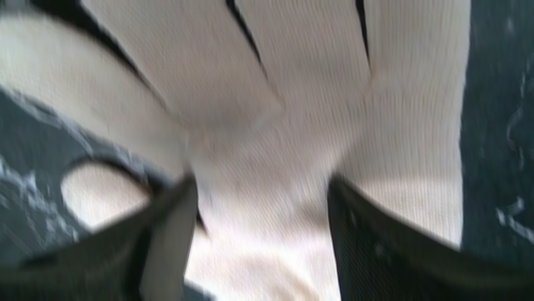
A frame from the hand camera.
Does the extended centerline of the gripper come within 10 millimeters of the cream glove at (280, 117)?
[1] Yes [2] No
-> 2
